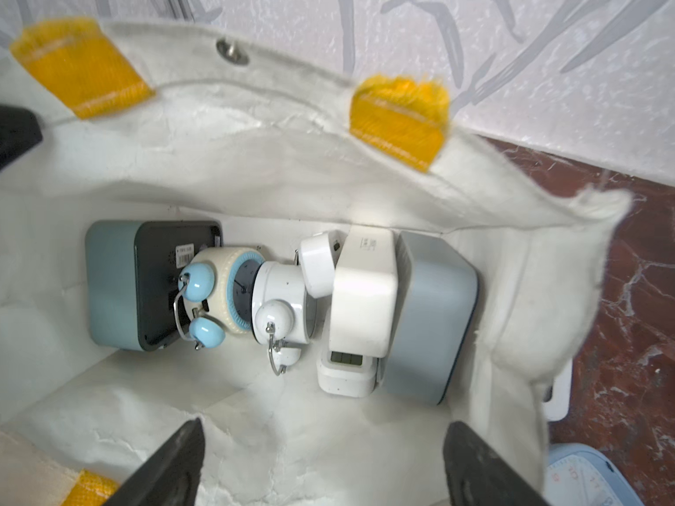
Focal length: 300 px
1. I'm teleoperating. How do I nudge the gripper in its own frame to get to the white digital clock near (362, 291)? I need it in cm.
Right 3 cm, down 2 cm, forward 12 cm
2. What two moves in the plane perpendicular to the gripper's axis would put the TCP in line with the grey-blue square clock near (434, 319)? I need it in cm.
Right 7 cm, down 3 cm
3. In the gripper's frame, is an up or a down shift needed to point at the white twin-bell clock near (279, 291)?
Down
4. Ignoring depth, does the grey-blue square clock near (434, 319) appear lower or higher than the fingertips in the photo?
Higher
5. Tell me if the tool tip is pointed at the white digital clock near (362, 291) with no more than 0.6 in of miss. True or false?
False
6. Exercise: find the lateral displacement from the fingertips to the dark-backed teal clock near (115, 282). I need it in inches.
Left 6 in
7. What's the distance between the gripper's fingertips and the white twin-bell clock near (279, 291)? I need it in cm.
19 cm
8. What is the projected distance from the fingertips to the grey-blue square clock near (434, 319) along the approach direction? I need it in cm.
10 cm
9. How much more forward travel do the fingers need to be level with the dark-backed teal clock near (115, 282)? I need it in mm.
128 mm
